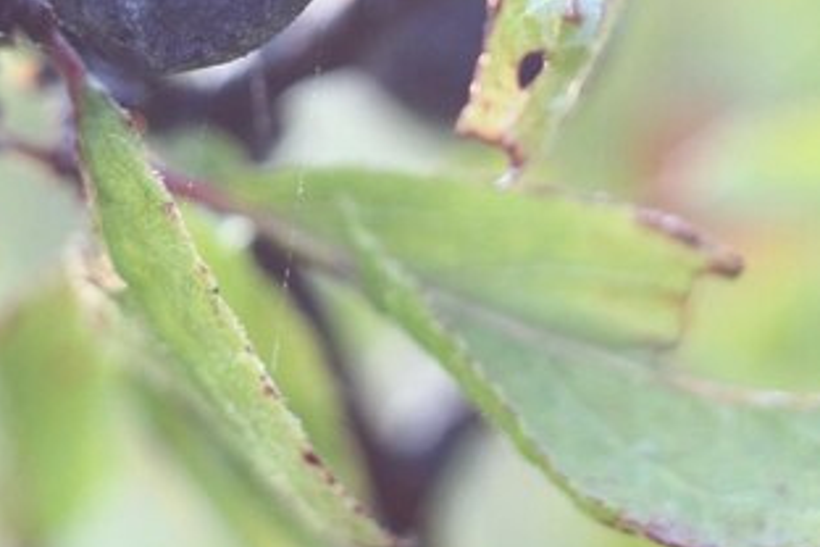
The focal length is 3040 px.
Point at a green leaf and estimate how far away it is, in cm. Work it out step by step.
Position in the image: (492, 245)
Endpoints: (214, 177), (729, 272)
Size in the image = sqrt((729 - 214)^2 + (272 - 177)^2) = 524 px
Actual size ≈ 2.2 cm
Depth = focal length * actual size / size in the image = 3040 * 2.2 / 524 = 12.8 cm
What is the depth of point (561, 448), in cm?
11.8
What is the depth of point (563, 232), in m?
0.129
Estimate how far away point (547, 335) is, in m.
0.127
